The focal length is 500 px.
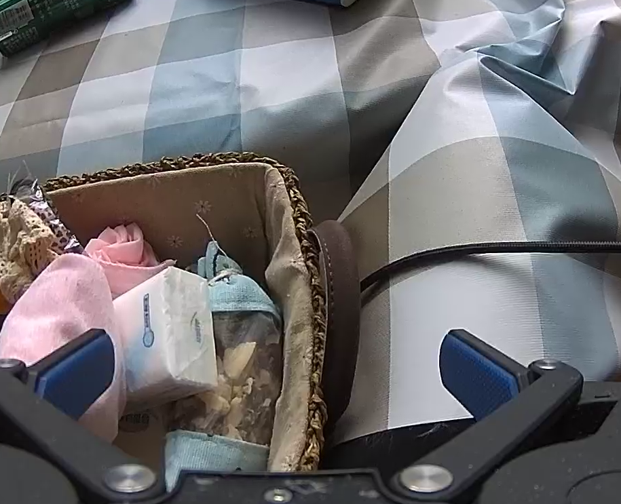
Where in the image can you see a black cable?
[574, 247]

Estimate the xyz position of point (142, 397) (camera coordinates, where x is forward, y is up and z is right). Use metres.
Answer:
(0.210, -0.065, -0.073)

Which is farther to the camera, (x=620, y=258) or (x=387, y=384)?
(x=620, y=258)

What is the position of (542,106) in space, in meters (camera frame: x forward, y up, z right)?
(0.269, 0.083, 0.138)

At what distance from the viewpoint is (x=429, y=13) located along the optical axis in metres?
0.326

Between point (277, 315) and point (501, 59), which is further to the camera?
point (501, 59)

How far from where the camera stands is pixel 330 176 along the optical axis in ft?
0.992

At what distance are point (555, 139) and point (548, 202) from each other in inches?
1.97

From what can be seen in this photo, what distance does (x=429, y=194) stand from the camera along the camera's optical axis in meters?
0.230

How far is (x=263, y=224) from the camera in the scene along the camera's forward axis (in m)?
0.289

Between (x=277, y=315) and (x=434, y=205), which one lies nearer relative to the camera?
(x=434, y=205)

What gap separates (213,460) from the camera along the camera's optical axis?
20.6 centimetres

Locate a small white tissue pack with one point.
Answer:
(170, 334)

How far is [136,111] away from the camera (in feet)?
1.028

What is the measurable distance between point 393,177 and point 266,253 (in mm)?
91

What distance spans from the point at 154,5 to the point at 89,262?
29.1 centimetres

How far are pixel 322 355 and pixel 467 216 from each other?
0.085 m

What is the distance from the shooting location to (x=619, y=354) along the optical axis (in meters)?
0.203

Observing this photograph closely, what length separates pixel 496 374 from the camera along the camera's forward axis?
0.102m
